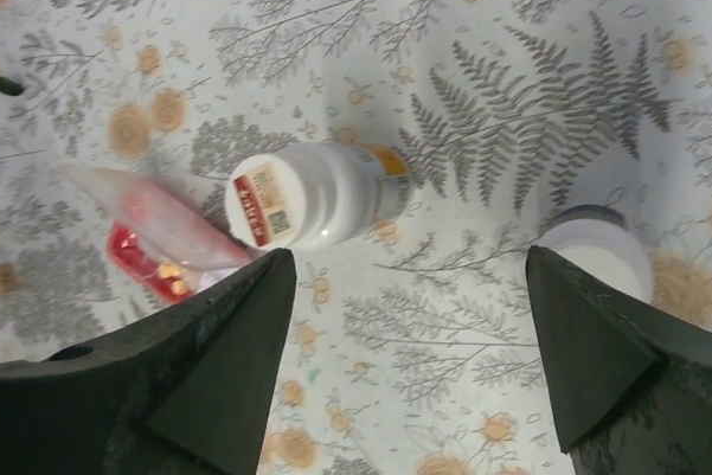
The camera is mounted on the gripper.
- Left or right of the gripper: the white bottle at (314, 191)?
= left
- How far must the end effector move forward until its tips are level with the white bottle at (314, 191)? Use mm.
= 51
